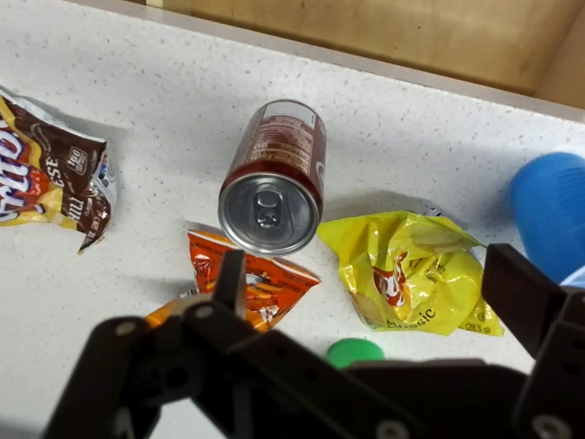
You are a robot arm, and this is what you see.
- depth to point x=185, y=228: 38 cm.
- closest to lens, point x=95, y=92 or point x=278, y=271: Point x=95, y=92.
- point x=4, y=387 observed depth: 55 cm.
